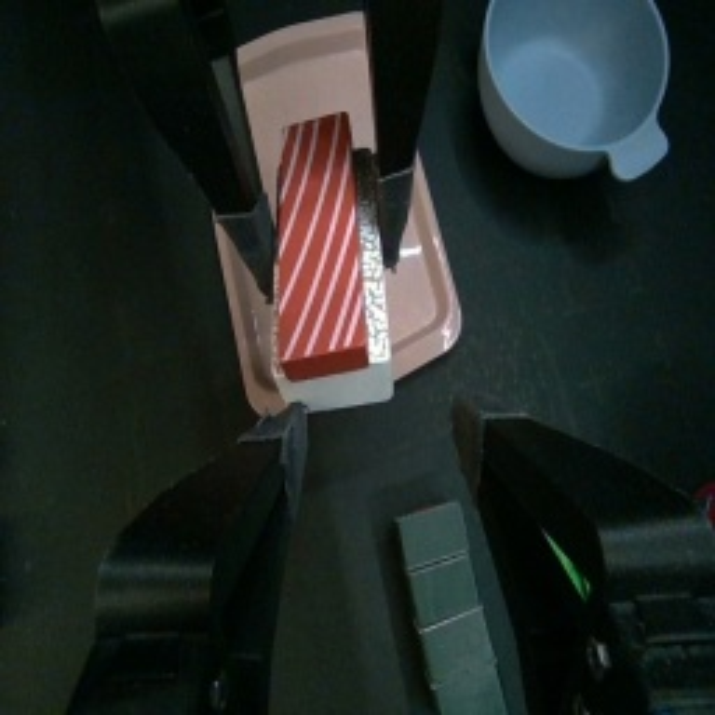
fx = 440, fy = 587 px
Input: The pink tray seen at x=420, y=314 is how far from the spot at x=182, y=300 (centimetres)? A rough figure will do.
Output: Close to 17 centimetres.
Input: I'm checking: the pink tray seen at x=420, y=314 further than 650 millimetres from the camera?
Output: No.
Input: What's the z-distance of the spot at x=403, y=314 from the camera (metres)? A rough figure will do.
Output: Around 0.31 metres.
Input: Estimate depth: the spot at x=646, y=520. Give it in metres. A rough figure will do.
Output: Close to 0.07 metres.
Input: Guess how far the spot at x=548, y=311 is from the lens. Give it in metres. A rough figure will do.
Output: Around 0.31 metres.
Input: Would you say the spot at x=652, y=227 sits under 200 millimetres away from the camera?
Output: No.
